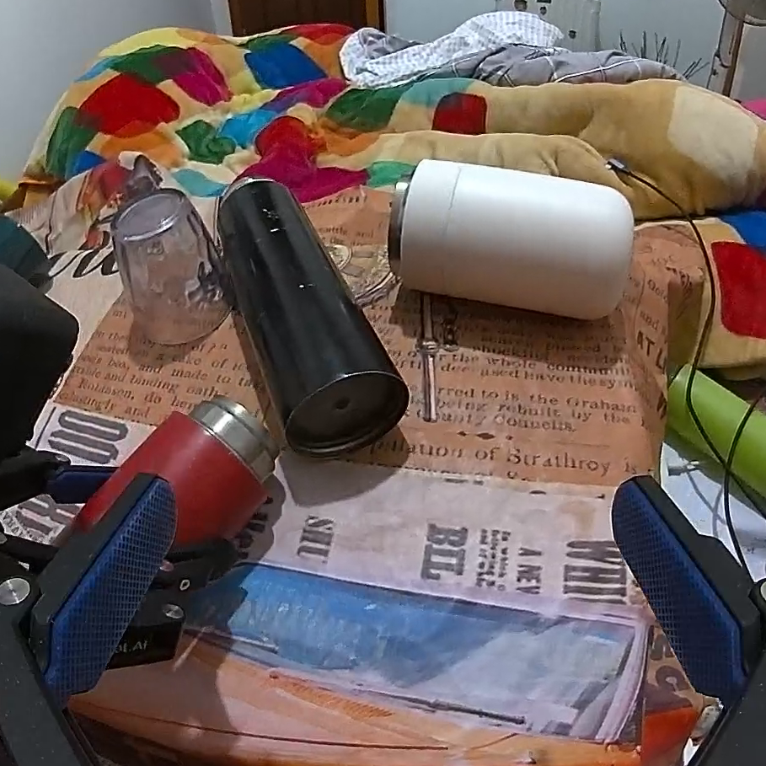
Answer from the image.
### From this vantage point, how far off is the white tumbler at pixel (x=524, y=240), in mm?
Close to 275 millimetres.

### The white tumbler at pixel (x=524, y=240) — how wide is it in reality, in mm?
Somewhere near 78 millimetres.

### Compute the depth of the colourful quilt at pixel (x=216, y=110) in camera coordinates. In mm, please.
That's 811 millimetres.

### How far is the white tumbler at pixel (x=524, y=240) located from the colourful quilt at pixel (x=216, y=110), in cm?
It's about 73.7 centimetres.

